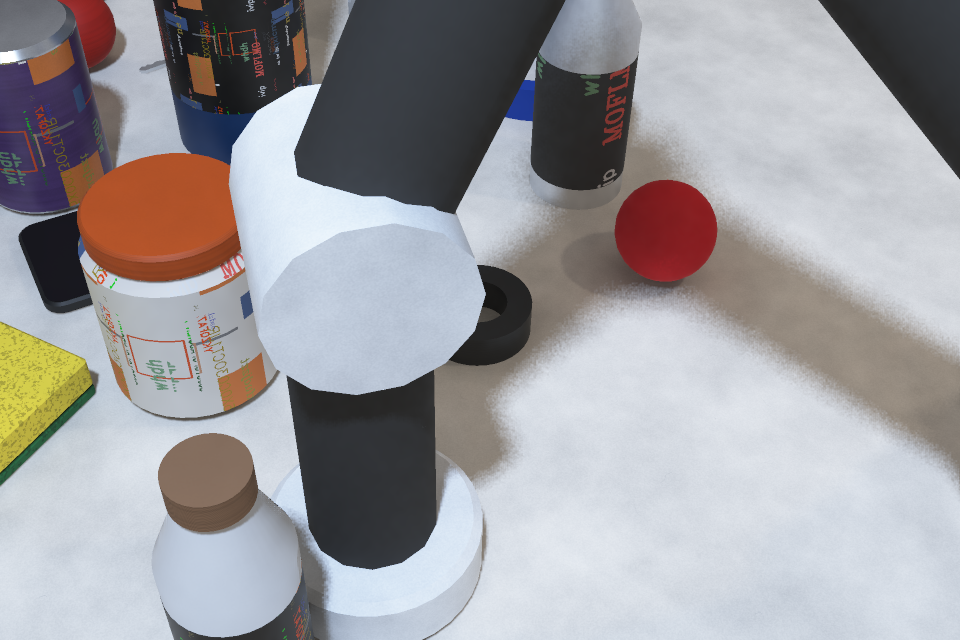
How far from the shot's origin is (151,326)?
0.524 m

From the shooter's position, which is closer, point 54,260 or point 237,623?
point 237,623

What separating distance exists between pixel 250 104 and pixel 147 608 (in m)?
0.321

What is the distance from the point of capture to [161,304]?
514 millimetres

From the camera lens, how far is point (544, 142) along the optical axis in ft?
2.223

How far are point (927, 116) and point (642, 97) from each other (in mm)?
473

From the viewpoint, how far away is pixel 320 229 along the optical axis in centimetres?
33.6

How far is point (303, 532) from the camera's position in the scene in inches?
19.14

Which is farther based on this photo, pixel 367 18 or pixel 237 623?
pixel 237 623

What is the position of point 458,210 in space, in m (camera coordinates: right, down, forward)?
(-0.013, -0.066, 0.697)

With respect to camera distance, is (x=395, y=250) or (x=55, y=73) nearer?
(x=395, y=250)

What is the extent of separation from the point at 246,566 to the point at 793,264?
15.92 inches

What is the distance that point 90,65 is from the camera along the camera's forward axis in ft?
2.583

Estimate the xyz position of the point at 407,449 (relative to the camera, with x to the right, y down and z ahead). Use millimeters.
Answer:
(-27, 48, 430)

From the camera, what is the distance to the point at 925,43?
0.303 metres

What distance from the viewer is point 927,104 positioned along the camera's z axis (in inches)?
12.60

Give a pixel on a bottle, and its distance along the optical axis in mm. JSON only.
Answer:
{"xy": [226, 549], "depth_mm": 372}

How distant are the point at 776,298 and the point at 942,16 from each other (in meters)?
0.359
